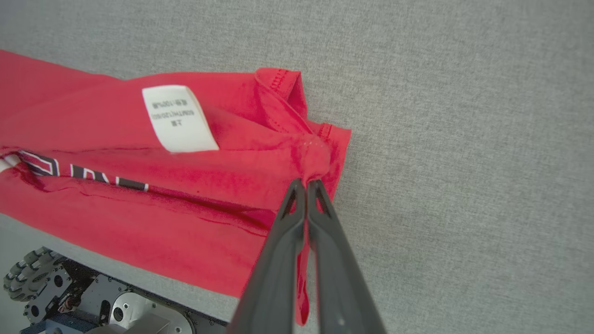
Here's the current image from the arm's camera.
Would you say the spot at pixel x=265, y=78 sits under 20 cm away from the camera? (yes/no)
yes
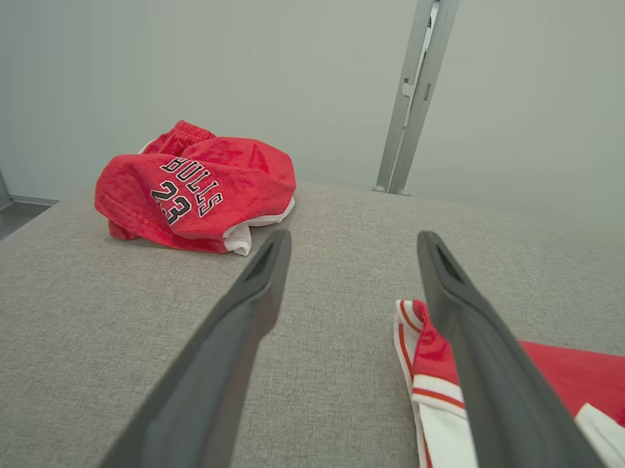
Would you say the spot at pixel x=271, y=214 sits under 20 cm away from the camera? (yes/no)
no
